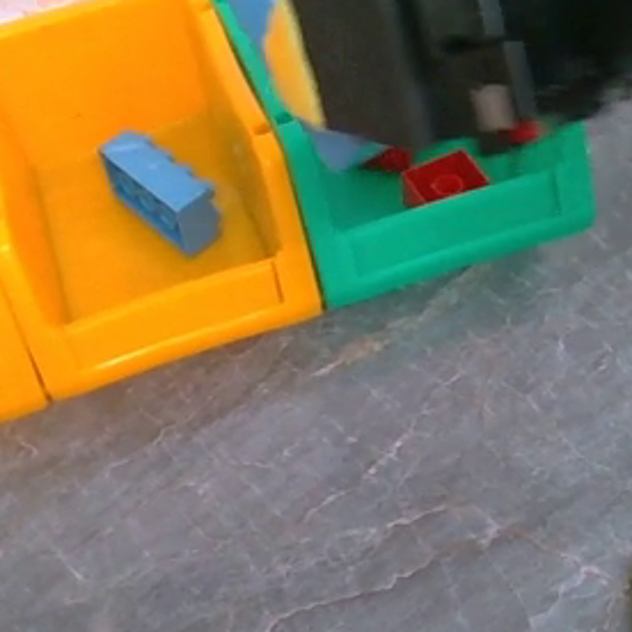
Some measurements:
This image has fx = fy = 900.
> Tell me the distance from the camera to the small blue lego at (154, 184).
A: 24.4 centimeters B: 41.5 centimeters
B
> So how long's the small blue lego at (154, 184)?
A: 7.0 centimeters B: 15.2 centimeters
A
> Please determine how far apart the orange bin at (51, 69) and the small blue lego at (154, 184) are.
A: 11.7 centimeters B: 8.3 centimeters C: 16.4 centimeters D: 5.9 centimeters
B
